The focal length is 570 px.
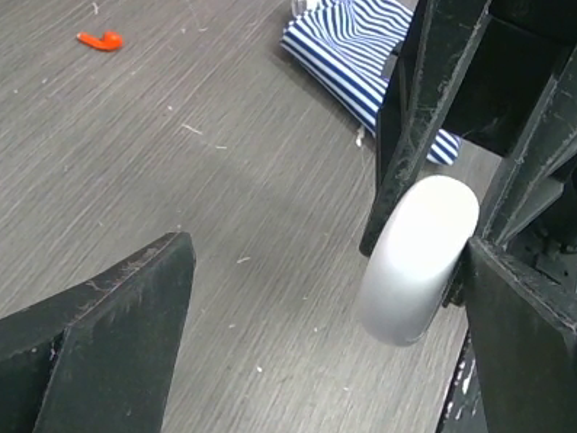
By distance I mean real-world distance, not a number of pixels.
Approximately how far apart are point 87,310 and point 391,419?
0.33m

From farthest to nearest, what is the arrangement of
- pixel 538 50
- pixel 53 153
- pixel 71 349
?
pixel 53 153
pixel 538 50
pixel 71 349

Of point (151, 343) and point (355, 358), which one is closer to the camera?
point (151, 343)

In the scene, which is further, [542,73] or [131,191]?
[131,191]

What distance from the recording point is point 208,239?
0.41 meters

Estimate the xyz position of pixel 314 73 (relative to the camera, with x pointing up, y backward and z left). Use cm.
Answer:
(12.7, -49.7, -2.3)

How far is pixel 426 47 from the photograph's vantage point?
0.16 meters

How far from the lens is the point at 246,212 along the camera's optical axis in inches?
16.80

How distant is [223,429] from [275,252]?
125 mm

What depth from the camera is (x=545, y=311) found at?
9.1cm

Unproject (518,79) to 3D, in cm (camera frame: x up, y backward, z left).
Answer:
(4.7, -18.9, -7.9)

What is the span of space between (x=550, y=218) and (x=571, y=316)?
43.5cm

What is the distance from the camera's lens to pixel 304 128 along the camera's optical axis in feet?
1.59

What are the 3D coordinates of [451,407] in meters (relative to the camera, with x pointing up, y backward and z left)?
(-0.136, -0.404, -0.116)

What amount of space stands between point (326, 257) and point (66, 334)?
35.1 cm

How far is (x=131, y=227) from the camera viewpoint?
1.288 feet

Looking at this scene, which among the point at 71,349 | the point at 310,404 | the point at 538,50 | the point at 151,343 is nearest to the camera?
the point at 71,349

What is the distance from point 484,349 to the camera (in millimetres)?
125

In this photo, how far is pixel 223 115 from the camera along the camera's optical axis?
1.512 ft

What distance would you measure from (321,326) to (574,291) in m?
0.24

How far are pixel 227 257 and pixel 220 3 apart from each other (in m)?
0.25

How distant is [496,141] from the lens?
207 mm

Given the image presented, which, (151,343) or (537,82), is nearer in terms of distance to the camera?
(151,343)
